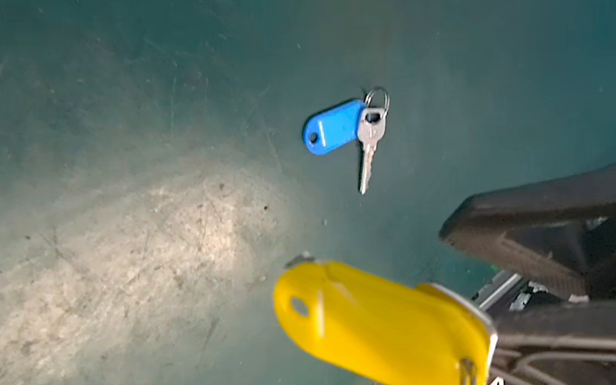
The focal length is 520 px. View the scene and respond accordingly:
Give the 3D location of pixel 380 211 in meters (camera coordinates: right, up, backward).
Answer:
(0.052, -0.013, -0.361)

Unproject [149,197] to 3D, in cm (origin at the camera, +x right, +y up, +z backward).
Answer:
(-6.7, -0.2, -27.3)

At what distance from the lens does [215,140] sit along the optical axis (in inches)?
11.18

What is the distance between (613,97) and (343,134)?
1.291 feet

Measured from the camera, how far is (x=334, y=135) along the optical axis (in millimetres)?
321

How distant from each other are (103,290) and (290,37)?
0.469 feet

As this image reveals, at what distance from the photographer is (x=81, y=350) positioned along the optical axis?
10.76 inches

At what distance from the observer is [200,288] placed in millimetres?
300

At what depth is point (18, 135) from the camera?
0.24 m

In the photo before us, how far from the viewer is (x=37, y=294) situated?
10.17 inches

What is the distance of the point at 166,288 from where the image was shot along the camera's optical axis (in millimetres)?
288

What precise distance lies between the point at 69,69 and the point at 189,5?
0.179ft

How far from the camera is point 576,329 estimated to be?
0.338 feet

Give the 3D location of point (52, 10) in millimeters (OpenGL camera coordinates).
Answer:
(-92, 66, -235)

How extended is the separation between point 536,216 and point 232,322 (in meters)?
0.23

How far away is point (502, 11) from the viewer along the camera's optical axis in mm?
388

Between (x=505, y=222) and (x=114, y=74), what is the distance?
0.19 metres
